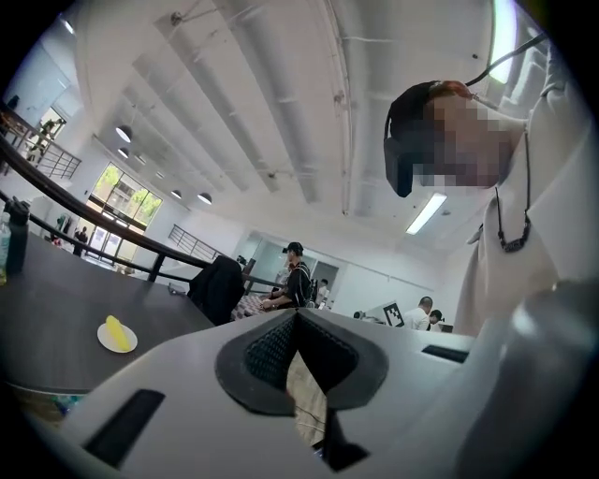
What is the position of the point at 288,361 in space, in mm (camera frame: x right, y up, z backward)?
(-8, -94, -88)

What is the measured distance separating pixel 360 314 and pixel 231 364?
31.6 cm

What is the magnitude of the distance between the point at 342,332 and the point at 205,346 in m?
0.070

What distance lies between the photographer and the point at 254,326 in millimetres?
76

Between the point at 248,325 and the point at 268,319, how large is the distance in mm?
14

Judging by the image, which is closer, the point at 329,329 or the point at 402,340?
the point at 402,340

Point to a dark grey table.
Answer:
(47, 318)

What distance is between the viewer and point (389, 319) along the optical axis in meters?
0.235

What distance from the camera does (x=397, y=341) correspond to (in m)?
0.052

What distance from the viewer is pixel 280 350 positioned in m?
0.080

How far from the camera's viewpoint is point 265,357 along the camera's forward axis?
0.214ft

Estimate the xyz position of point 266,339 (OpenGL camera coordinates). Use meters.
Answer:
(-0.018, -0.056, -0.069)

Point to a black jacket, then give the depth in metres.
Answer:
[220, 286], 1.002 metres

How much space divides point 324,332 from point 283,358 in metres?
0.040

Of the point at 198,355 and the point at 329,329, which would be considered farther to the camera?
the point at 329,329

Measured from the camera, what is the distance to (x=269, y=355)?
0.069 m

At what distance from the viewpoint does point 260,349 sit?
0.206 ft

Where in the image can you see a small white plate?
(101,339)

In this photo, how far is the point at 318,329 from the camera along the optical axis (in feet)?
0.258
